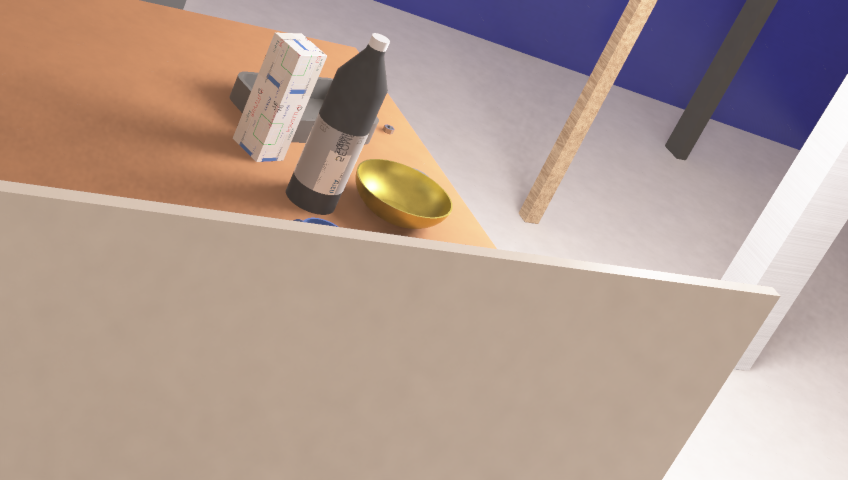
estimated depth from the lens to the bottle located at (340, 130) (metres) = 2.23
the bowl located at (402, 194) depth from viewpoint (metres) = 2.47
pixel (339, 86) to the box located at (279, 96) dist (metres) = 0.15
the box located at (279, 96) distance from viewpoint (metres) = 2.32
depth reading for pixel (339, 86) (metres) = 2.21
